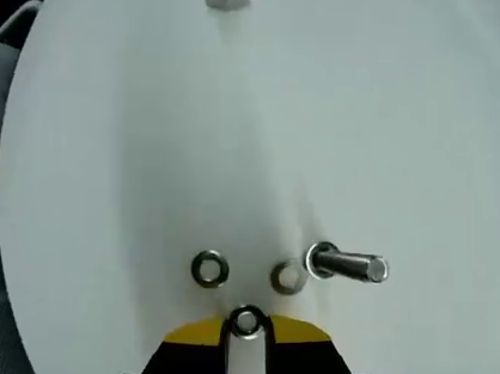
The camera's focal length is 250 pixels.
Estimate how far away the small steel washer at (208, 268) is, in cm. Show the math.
Real span ≈ 1.9 cm
Endpoints: (190, 268), (229, 268)
Span in pixels = 229 − 190 = 39 px
Depth = focal length × real span / span in pixels = 250 × 1.9 / 39 = 12.2 cm
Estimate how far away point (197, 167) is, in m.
0.13
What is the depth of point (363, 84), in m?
0.14
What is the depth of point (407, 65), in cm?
14.4
